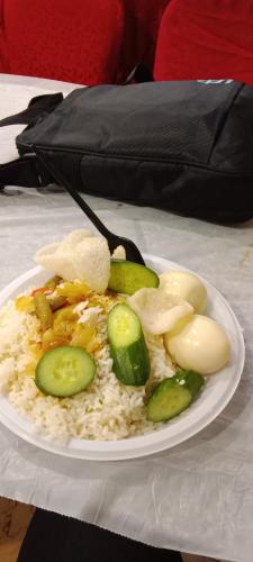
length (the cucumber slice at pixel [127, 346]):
6.6 cm.
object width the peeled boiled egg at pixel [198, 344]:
4.5 cm.
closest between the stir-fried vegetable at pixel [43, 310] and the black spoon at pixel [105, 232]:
The stir-fried vegetable.
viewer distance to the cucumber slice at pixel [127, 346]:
58.9 cm.
